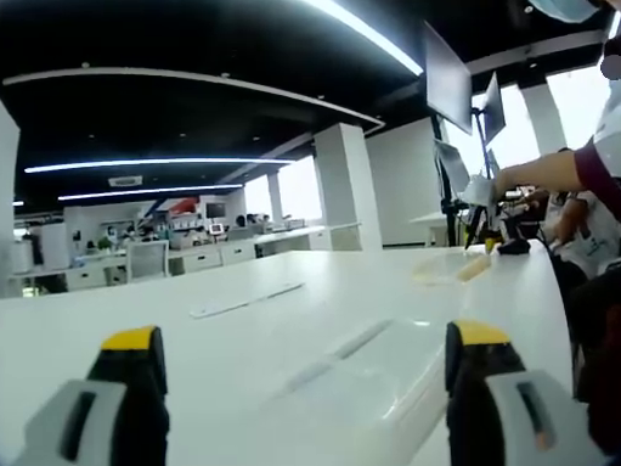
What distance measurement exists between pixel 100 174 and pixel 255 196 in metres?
4.19

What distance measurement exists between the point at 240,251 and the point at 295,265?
1883mm

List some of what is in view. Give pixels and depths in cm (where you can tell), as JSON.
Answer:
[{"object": "yellow latch", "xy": [468, 269], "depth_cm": 49.9}, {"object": "clear storage box", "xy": [374, 376]}, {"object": "flat strip", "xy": [248, 301], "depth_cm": 57.6}, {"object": "stand", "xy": [459, 102], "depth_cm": 90.4}]

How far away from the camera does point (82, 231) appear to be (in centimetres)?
507.5

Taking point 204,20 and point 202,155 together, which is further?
point 202,155

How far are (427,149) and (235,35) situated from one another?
171.14 inches

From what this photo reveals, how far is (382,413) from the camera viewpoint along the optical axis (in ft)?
0.58

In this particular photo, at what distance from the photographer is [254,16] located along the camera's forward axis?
5.973 feet

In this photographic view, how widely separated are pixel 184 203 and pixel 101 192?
251.1cm

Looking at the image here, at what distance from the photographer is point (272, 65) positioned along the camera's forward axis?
9.018 ft

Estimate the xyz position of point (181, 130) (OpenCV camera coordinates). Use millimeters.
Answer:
(-2261, -1755, 3822)

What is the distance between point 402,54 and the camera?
2291 mm

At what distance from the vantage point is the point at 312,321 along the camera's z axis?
41.9cm

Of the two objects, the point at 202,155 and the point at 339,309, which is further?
the point at 202,155

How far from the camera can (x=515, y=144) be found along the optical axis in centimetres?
315.4

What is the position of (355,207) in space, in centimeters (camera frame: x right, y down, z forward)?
(82.6, -46.2, 463.7)

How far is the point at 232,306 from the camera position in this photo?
549mm

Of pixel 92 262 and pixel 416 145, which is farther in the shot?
pixel 416 145
